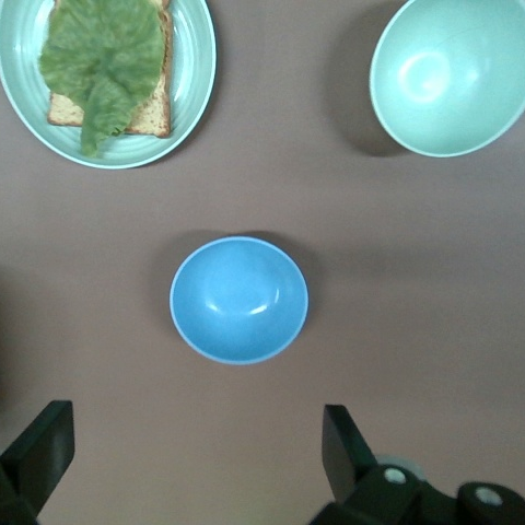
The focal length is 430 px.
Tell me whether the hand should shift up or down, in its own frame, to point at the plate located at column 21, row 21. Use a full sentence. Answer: In gripper coordinates, pointing straight at the plate located at column 21, row 21 requires the gripper to move up.
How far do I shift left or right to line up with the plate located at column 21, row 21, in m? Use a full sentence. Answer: I need to move sideways to line up with the plate located at column 21, row 21, and the move is 0.175m to the left.
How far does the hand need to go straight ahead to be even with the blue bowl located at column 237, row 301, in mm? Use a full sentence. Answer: The approach depth from the fingertips to the blue bowl located at column 237, row 301 is about 301mm.
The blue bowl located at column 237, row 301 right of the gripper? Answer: yes
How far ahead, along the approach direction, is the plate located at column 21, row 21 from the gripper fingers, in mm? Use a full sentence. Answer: Along the tool axis, the plate located at column 21, row 21 sits beyond the tool tip by 239mm.
